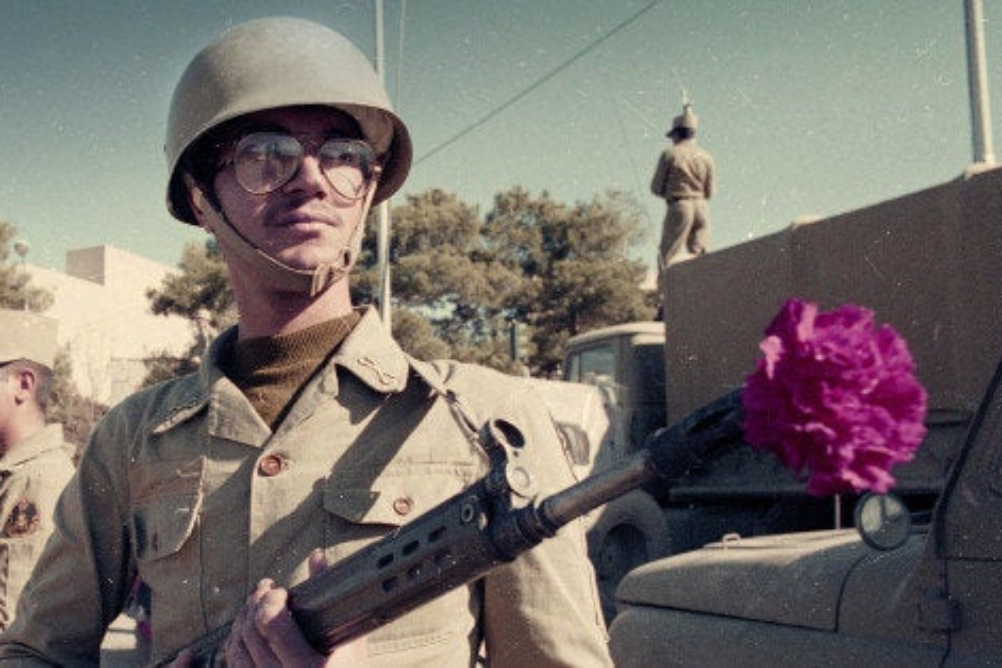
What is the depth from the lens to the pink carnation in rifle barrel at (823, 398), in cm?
91.9
